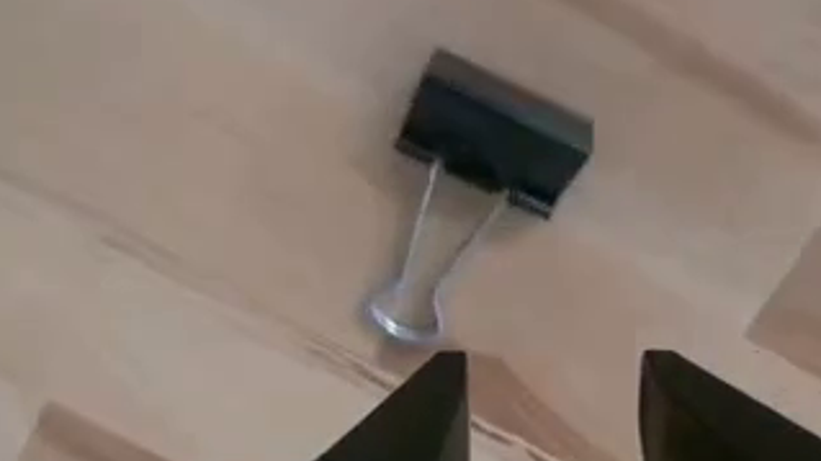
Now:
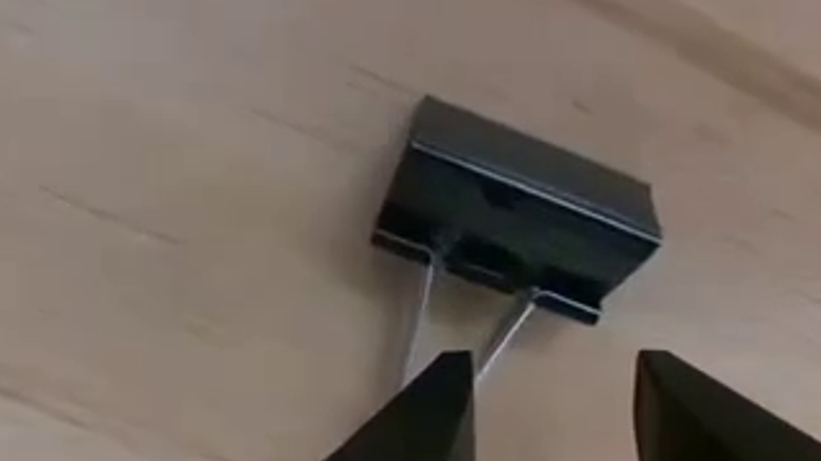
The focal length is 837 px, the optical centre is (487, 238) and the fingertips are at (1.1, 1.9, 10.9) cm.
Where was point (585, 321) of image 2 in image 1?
[542, 216]
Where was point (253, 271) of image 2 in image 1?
[306, 166]
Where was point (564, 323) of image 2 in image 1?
[528, 219]
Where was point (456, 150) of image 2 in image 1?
[462, 89]
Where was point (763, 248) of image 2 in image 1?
[674, 174]
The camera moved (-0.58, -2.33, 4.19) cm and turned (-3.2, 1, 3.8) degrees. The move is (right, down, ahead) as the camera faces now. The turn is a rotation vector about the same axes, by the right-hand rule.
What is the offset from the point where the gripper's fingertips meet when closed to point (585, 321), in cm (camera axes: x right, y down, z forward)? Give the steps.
Same point in image 1: (542, 216)
Lens distortion: small
Without the rotation = (542, 216) rotated by (3.2, -1, -3.8) degrees = (524, 166)
Shift in y = 166 - 321 = -155 px
Pixels from centre = 166 - 238 = -72 px
Depth = (focal length * move down - pixels from centre * move ahead) / shift = (837 * (-2.33) - (-72) * 4.19) / (-155) = (-1950.21 - (-301.68)) / (-155) = -1648.53 / (-155) = 10.6 cm
Right of the camera = (x - centre x) * depth / focal length = (585 - 487) * 10.6 / 837 = 1.2 cm
Down from the camera = (y - centre y) * depth / focal length = (321 - 238) * 10.6 / 837 = 1.1 cm
From the fingertips = (right, down, depth) - fingertips = (1.2, 1.1, 10.6) - (1.1, 1.9, 10.9) = (0.1, -0.8, -0.3) cm
Is that point where the fingertips would close? yes
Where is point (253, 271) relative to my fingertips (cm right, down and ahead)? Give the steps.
Same point in image 1: (306, 166)
Lens distortion: small
Without the rotation = (306, 166) rotated by (3.2, -1, -3.8) degrees = (284, 131)
Shift in y = 131 - 271 = -140 px
Pixels from centre = 131 - 238 = -107 px
Depth = (focal length * move down - pixels from centre * move ahead) / shift = (837 * (-2.33) - (-107) * 4.19) / (-140) = (-1950.21 - (-448.33)) / (-140) = -1501.88 / (-140) = 10.7 cm
Right of the camera = (x - centre x) * depth / focal length = (253 - 487) * 10.7 / 837 = -3.0 cm
Down from the camera = (y - centre y) * depth / focal length = (271 - 238) * 10.7 / 837 = 0.4 cm
From the fingertips = (right, down, depth) - fingertips = (-3.0, 0.4, 10.7) - (1.1, 1.9, 10.9) = (-4.1, -1.5, -0.2) cm
Is that point where the fingertips would close? maybe
